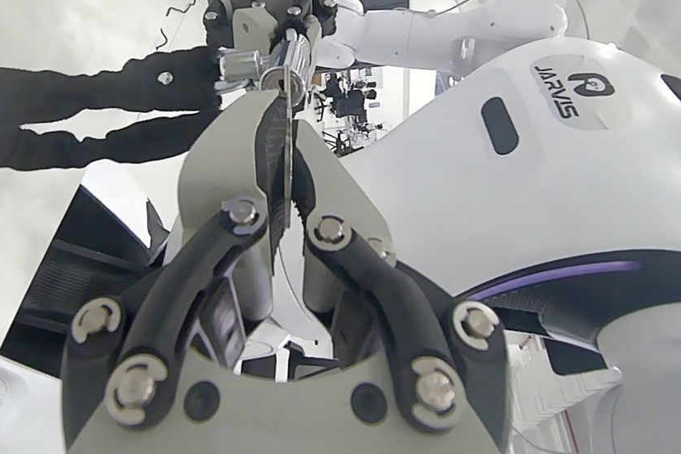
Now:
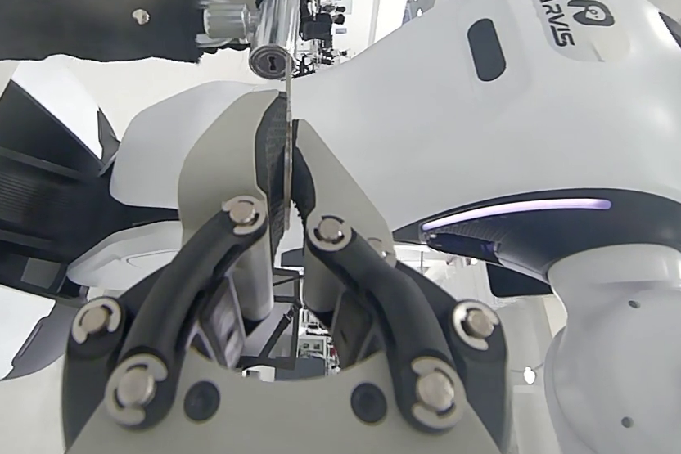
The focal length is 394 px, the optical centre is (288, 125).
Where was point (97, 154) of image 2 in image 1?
[146, 243]
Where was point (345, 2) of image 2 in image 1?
[376, 77]
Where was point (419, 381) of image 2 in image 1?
on the gripper
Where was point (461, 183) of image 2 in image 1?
[492, 255]
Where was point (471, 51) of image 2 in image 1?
[485, 128]
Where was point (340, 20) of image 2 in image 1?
[372, 95]
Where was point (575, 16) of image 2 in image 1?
[576, 89]
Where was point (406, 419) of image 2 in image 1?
on the gripper
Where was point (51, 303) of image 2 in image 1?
hidden
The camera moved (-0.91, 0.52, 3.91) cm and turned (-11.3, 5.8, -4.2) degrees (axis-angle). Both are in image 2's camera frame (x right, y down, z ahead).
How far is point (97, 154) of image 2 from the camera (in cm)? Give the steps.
Match in image 1: (146, 243)
Lens distortion: small
Without the rotation = (146, 243) rotated by (11.3, -5.8, 4.2) degrees = (100, 153)
Shift in x = 100 - 97 = 3 px, too small to triangulate
Depth ≈ 87.9 cm
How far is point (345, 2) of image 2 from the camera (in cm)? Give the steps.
Match in image 1: (376, 77)
Lens distortion: small
Without the rotation = (376, 77) rotated by (11.3, -5.8, 4.2) degrees = (344, 2)
Shift in x = 344 - 345 = -1 px, too small to triangulate
Depth ≈ 556.0 cm
